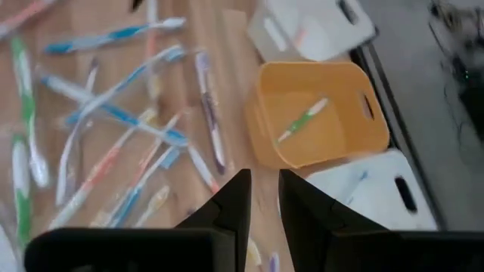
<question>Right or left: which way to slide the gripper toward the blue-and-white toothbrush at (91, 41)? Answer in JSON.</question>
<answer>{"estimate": "left"}</answer>
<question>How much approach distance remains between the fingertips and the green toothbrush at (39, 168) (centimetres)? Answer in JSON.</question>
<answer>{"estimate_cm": 13.0}</answer>
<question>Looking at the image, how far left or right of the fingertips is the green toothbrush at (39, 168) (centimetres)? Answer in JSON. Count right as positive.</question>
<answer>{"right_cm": -22.2}</answer>
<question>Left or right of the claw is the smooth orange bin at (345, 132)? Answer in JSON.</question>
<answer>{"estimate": "right"}</answer>
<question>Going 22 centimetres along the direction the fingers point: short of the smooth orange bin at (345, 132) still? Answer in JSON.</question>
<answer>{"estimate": true}</answer>
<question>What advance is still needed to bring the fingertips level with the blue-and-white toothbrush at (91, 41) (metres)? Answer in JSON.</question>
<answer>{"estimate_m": 0.250}</answer>
